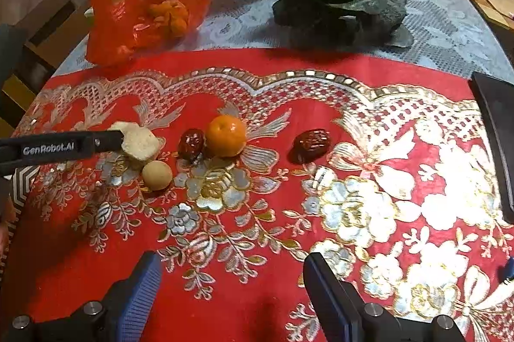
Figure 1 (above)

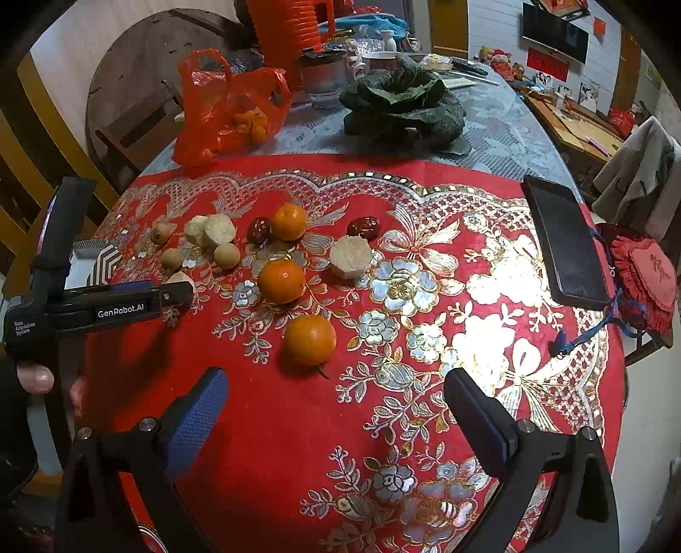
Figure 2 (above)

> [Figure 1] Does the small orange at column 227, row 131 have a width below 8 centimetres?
yes
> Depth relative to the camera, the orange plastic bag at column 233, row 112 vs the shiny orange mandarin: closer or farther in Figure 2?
farther
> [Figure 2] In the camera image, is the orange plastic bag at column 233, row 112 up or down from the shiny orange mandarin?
up
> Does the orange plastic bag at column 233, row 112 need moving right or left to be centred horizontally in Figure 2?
right
